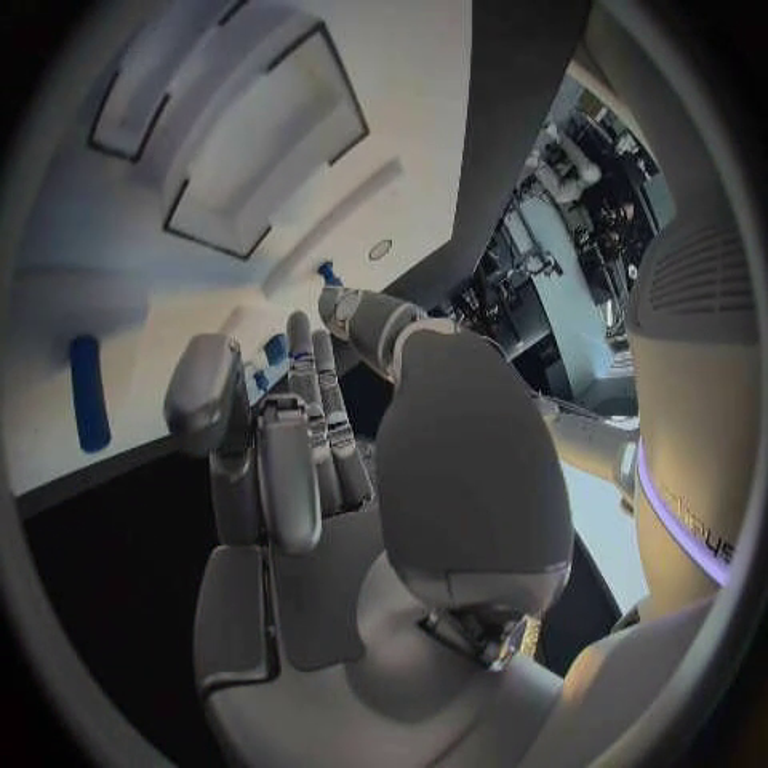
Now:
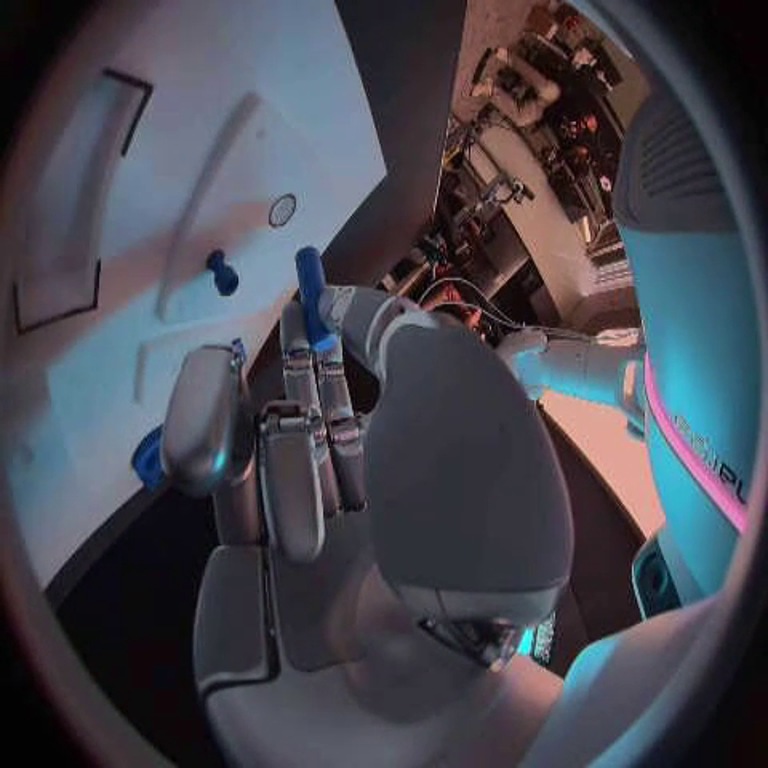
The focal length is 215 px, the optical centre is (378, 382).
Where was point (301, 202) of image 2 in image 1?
[393, 246]
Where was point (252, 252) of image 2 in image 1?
[351, 272]
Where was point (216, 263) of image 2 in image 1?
[327, 271]
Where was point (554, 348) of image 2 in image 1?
[564, 419]
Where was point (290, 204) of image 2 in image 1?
[387, 246]
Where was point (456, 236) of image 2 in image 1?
[490, 298]
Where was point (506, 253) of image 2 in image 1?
[529, 322]
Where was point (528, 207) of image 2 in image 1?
[556, 282]
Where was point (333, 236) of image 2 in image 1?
[400, 274]
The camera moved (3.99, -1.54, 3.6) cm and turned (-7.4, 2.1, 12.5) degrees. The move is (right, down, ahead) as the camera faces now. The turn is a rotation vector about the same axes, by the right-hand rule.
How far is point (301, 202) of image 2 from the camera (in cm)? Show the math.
Match in image 1: (393, 246)
Lens distortion: too large to triangulate
Depth ≈ 12.9 cm
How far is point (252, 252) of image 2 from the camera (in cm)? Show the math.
Match in image 1: (351, 272)
Lens distortion: too large to triangulate
Depth ≈ 12.4 cm
